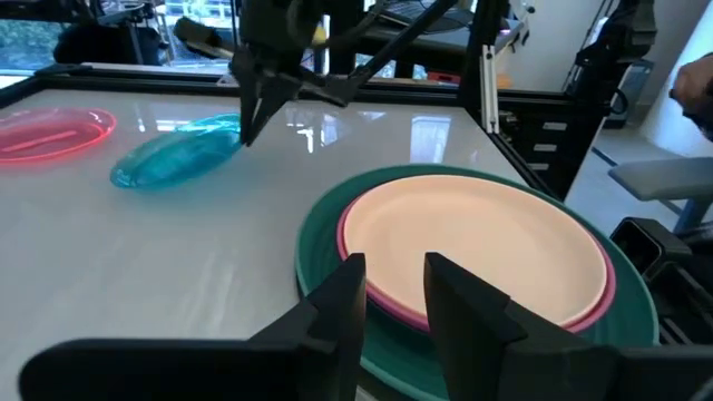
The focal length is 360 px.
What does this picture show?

A robot's wrist camera looks over a shiny light-coloured table with a stack of plates in front of its black gripper, two translucent dishes to the left, and another robot arm reaching over the table.

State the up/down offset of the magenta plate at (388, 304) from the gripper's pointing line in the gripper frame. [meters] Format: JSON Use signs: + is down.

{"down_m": 0.072}

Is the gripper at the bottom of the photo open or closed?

Open

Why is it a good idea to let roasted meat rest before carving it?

Resting helps the meat keep more of its juices when it is cut.

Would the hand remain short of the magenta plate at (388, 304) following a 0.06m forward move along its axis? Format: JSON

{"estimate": true}

